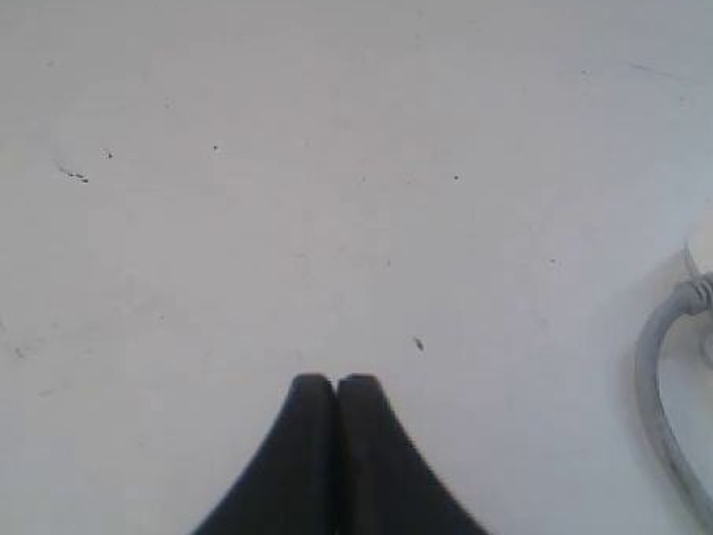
Question: Could you estimate how much farther the spot at (518, 282) is from the camera than the spot at (523, 505)? Answer in inches.
Answer: 2.0

Question: I'm wondering how far the spot at (559, 162) is from the spot at (49, 323). Answer in inches.
Answer: 7.7

Question: Depth-wise, the spot at (559, 162) or the spot at (43, 348): which comes first?
Answer: spot at (43, 348)

Question: Please verify whether the lens is less than 7 in from the spot at (455, 400). (Y/N)
Answer: N

